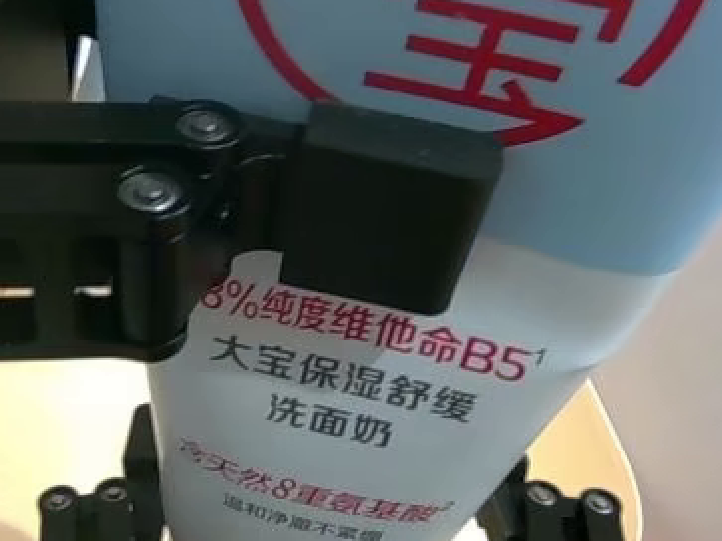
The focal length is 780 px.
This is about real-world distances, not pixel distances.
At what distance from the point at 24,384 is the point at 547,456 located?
0.27 metres

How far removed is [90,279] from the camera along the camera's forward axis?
0.226 feet

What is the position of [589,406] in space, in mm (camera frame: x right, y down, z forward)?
(117, 70, 417)

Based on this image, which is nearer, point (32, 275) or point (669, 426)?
point (32, 275)

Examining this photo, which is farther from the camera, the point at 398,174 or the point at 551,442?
the point at 551,442

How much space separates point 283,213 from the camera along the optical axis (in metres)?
0.07

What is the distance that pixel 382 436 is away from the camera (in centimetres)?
10.2

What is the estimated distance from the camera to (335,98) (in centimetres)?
7.2

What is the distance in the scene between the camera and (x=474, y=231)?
7.5 cm

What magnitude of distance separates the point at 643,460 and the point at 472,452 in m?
0.33

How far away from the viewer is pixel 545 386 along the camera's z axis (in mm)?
96

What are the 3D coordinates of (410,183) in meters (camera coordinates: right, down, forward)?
(0.004, -0.008, 0.070)

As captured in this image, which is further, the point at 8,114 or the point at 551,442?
the point at 551,442

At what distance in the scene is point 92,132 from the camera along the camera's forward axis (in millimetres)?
66

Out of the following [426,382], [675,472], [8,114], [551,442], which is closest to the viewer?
[8,114]

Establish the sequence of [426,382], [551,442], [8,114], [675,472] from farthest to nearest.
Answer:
[551,442]
[675,472]
[426,382]
[8,114]

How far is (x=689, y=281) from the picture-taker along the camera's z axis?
0.39 m

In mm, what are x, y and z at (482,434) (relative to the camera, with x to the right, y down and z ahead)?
(15, 21, 101)

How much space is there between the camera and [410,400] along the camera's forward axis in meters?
0.10

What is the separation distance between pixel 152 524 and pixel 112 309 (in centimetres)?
8.4

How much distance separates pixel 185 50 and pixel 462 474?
2.62 inches

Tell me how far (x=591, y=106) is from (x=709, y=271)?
1.129ft
